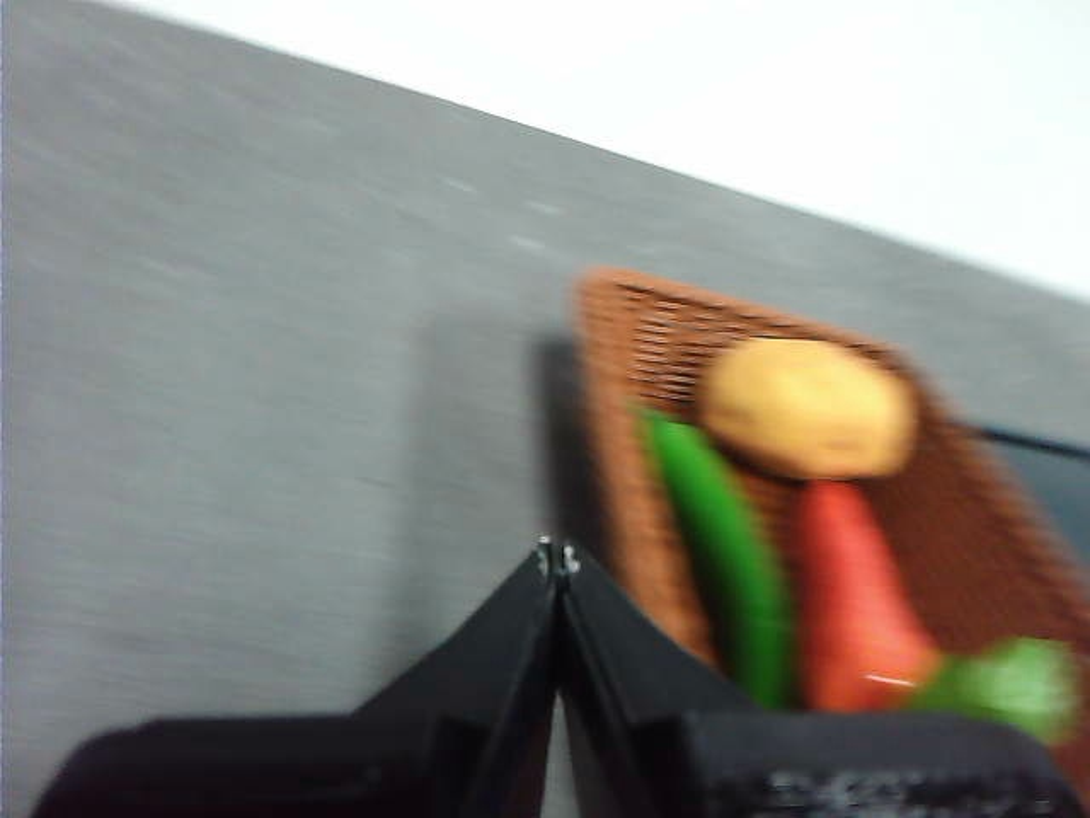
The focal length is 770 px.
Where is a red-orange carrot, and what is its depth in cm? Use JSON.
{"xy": [869, 651], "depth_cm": 25.0}
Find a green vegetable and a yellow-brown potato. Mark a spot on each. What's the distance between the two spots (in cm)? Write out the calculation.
Green vegetable: pixel (740, 575), depth: about 27.2 cm
Yellow-brown potato: pixel (814, 413), depth: about 33.7 cm
Offset in the image plane: about 7.4 cm
Depth offset = 33.7 - 27.2 = 6.5 cm
Total distance = sqrt(offset in the image plane^2 + depth offset^2) = sqrt(7.4^2 + 6.5^2) = 9.8 cm
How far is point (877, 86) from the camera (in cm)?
75.2
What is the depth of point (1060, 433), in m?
0.57
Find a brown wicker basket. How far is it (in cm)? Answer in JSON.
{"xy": [990, 575], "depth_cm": 31.6}
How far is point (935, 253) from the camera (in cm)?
85.7
